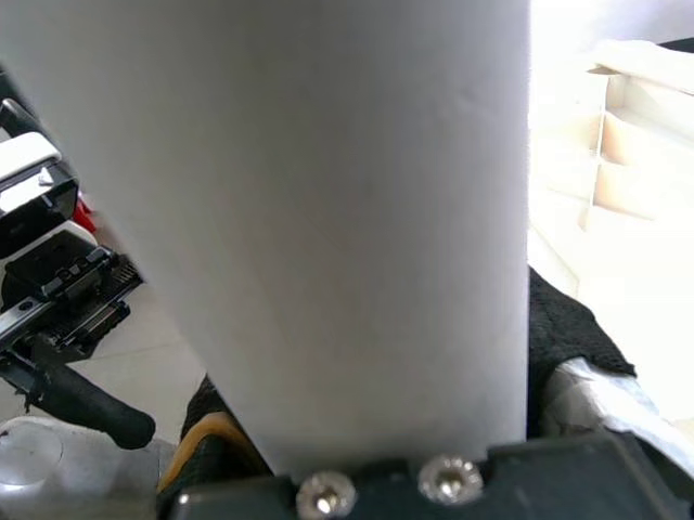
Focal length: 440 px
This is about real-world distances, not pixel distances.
Pixel x=382, y=468 and pixel x=423, y=400 sit about 0.6 inches from each other.
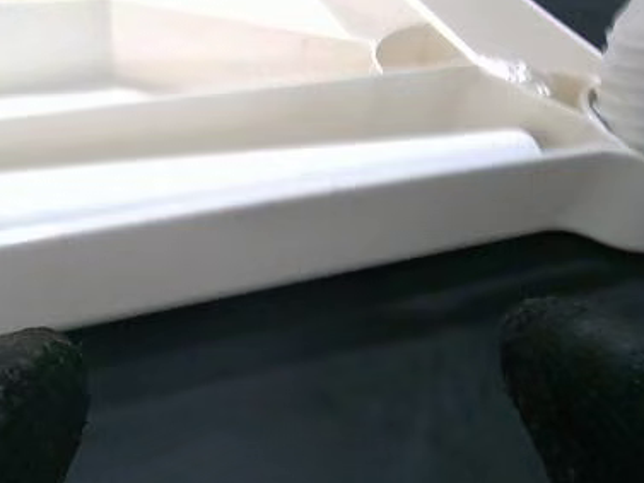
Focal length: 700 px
Pixel x=357, y=292 and pixel x=631, y=401 sit about 4.7 inches from each other.
